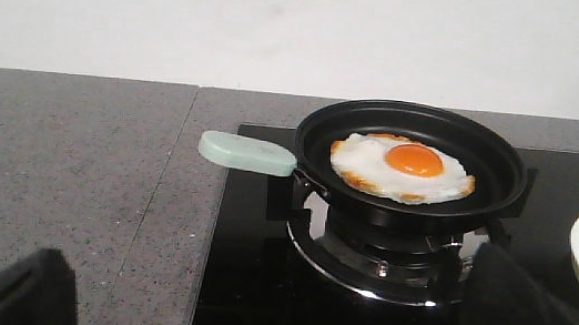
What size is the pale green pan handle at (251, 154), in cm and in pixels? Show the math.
Real size ≈ 6.3 cm
Edge pixels: (198, 143), (295, 164)
Apparent size = √((295 - 198)² + (164 - 143)²) = 99 px
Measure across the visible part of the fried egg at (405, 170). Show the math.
Real size ≈ 10.9 cm
Edge pixels: (331, 150), (474, 189)
Apparent size = √((474 - 331)² + (189 - 150)²) = 148 px
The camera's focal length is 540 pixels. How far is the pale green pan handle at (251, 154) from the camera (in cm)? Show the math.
Depth = focal length × real size / apparent size = 540 × 6.3 / 99 = 34.4 cm
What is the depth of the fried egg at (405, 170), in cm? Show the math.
Depth = focal length × real size / apparent size = 540 × 10.9 / 148 = 39.8 cm
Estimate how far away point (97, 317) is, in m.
0.362
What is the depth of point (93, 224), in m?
0.442
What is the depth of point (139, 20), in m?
0.647
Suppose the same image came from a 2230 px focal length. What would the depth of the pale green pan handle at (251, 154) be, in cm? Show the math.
Depth = focal length × real size / apparent size = 2230 × 6.3 / 99 = 141.9 cm
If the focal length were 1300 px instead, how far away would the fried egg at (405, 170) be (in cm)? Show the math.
Depth = focal length × real size / apparent size = 1300 × 10.9 / 148 = 95.7 cm
